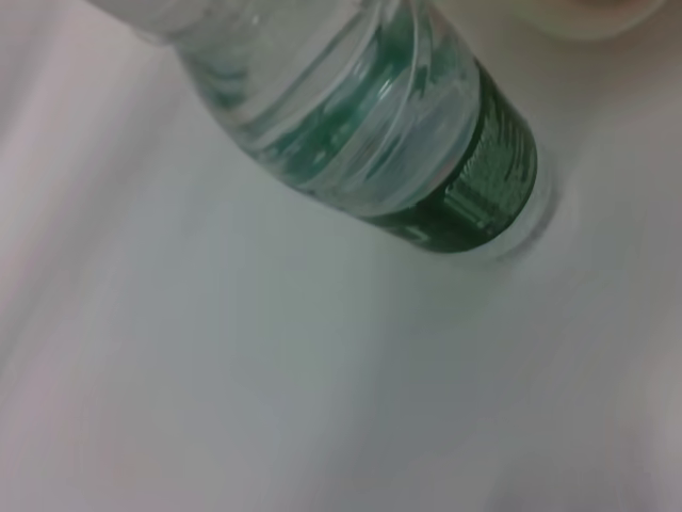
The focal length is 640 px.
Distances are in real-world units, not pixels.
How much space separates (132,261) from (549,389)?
0.226 m

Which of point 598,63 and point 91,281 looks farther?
point 91,281

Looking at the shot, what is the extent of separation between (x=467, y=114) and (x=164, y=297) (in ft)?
0.695

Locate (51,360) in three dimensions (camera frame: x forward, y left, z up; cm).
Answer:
(36.5, 16.6, -5.7)

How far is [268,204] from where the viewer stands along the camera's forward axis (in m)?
0.304

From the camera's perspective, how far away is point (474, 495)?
0.227 meters

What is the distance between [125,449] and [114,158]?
0.529ft

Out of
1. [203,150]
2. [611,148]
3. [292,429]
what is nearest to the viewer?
[611,148]

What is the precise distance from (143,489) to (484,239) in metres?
0.208

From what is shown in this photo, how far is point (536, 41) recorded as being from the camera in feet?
0.817

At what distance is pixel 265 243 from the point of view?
11.81 inches

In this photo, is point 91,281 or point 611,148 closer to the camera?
point 611,148

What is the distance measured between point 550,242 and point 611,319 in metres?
0.034

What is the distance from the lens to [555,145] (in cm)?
23.7

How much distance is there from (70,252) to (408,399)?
9.08 inches

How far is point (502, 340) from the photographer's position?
0.763ft

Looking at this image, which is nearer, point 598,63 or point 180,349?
point 598,63

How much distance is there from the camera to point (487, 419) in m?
0.230

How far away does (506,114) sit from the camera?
187mm

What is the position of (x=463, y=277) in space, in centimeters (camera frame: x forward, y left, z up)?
(24.5, -4.4, -0.8)

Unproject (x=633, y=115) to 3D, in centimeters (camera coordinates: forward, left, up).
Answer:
(22.5, -9.8, 4.9)

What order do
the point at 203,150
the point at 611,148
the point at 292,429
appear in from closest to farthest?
1. the point at 611,148
2. the point at 292,429
3. the point at 203,150

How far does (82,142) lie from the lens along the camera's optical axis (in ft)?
1.281
